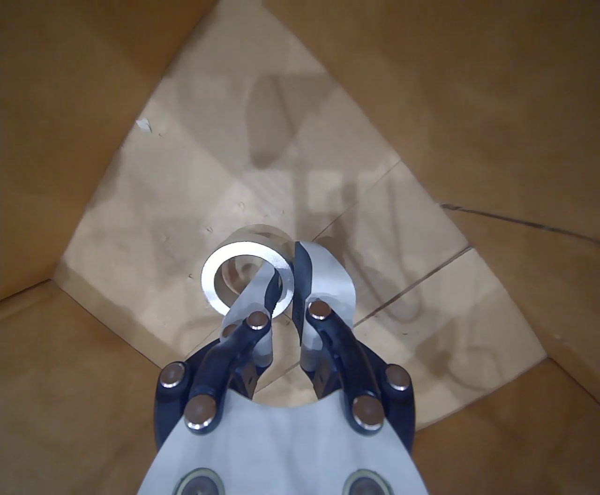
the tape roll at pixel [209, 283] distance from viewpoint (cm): 12.2
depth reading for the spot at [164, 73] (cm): 11.5
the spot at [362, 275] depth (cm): 14.2
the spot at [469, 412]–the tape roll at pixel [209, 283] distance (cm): 21.3
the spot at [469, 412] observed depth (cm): 16.5
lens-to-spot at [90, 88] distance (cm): 9.0
